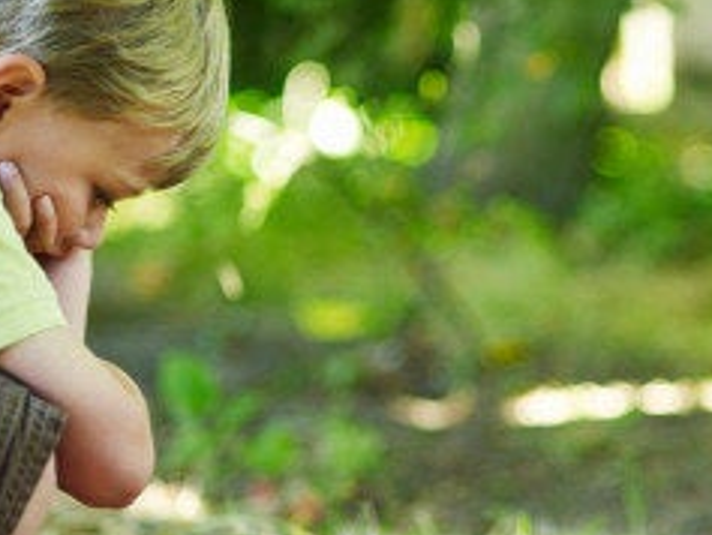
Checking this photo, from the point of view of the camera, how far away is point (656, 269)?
20.8 feet

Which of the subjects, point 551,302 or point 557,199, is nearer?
point 551,302

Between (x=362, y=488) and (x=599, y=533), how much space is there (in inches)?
22.7

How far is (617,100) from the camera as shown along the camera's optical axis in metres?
8.13

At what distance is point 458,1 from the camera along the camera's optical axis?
16.5 ft

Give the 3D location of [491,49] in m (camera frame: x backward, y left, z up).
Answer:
(-4.97, -0.32, 0.51)

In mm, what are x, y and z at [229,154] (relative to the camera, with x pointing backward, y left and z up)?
(-5256, 308, 277)

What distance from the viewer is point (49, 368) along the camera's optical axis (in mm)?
2007

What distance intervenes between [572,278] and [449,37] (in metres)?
1.18

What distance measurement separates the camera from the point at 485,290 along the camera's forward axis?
5.91 m

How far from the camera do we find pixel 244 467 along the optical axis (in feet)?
13.5

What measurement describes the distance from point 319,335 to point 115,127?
3285 millimetres

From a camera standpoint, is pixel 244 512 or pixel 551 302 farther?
pixel 551 302

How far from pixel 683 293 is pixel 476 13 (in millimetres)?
1325

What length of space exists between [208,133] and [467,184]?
3388 millimetres

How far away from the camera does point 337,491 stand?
3930mm

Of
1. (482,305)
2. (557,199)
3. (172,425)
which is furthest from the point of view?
(557,199)

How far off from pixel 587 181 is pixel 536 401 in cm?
226

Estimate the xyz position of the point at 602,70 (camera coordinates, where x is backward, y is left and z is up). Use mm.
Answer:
(-6278, -732, 587)

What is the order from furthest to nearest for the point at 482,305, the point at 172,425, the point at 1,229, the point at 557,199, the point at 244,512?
the point at 557,199 > the point at 482,305 > the point at 172,425 > the point at 244,512 > the point at 1,229

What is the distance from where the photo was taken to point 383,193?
5.05 meters

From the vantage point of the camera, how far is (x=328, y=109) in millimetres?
4875

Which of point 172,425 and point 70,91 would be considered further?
point 172,425
